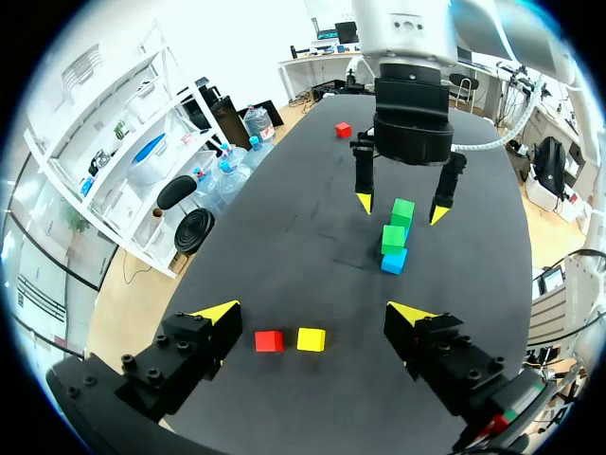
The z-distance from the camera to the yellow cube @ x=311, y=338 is twenty-three centimetres.
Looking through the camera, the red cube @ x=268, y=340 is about twenty-four centimetres away.
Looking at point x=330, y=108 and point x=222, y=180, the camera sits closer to point x=330, y=108.
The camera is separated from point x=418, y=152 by twelve centimetres.
